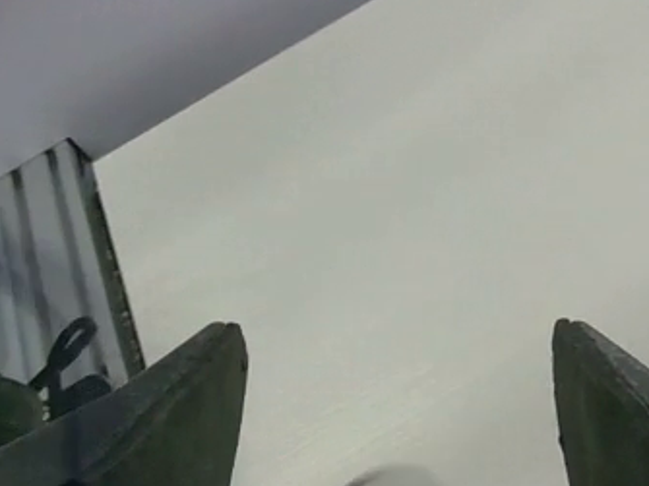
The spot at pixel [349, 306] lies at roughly 45.8 centimeters from the camera.
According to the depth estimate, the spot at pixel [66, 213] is 59.1 centimeters from the camera.
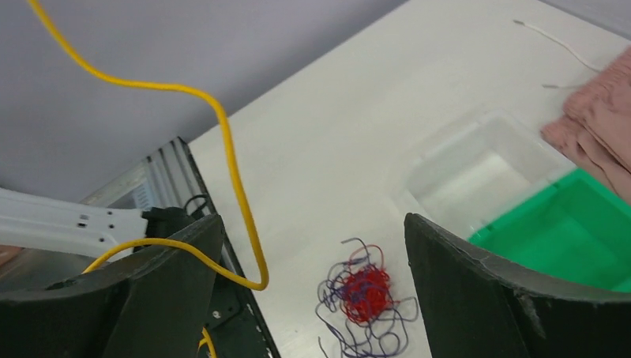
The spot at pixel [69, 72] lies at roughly 55.4 centimeters from the camera.
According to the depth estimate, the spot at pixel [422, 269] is 12.5 centimeters from the camera.
